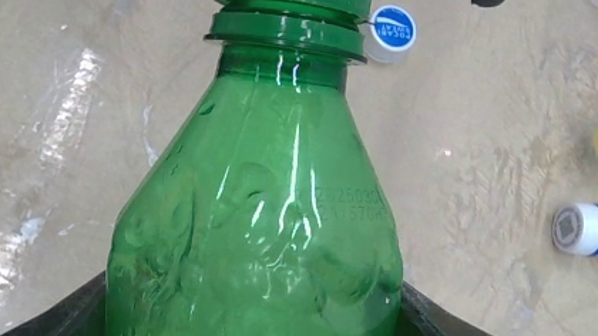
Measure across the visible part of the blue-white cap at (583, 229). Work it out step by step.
True span ≈ 2.9 cm
Endpoints: (583, 204), (583, 255)
Apparent span = 255 − 204 = 51 px
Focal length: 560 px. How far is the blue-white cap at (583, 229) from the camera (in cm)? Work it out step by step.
Depth = focal length × true span / apparent span = 560 × 2.9 / 51 = 31.8 cm
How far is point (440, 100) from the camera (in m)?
0.338
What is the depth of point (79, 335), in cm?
10.4
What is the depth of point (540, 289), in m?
0.330
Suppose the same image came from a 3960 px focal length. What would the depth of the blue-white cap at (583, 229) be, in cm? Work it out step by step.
Depth = focal length × true span / apparent span = 3960 × 2.9 / 51 = 225.2 cm
